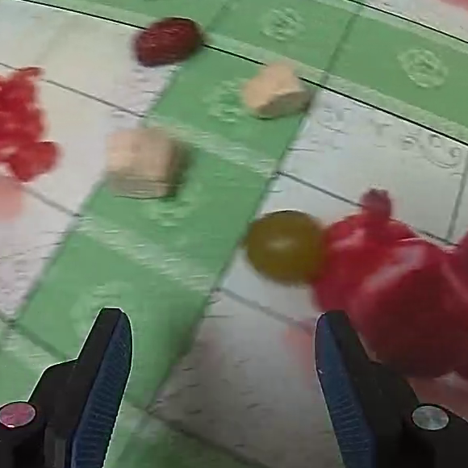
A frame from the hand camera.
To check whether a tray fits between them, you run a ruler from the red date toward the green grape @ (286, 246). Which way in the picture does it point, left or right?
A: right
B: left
A

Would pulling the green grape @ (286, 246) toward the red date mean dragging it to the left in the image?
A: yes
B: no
A

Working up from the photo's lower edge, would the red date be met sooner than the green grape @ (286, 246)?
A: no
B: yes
A

